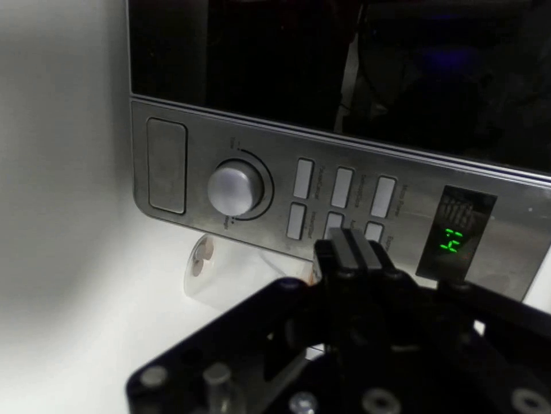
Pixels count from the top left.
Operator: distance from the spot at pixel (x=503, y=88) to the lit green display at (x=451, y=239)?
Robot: 7.6 cm.
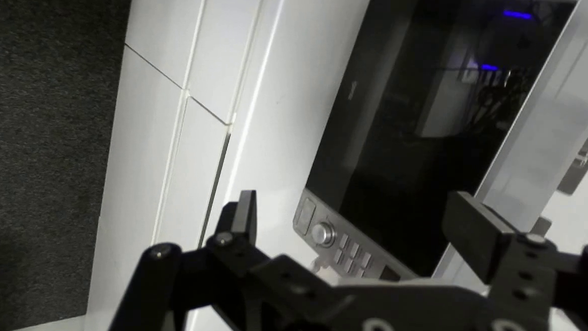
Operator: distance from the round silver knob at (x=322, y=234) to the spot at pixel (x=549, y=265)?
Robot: 43.6 cm.
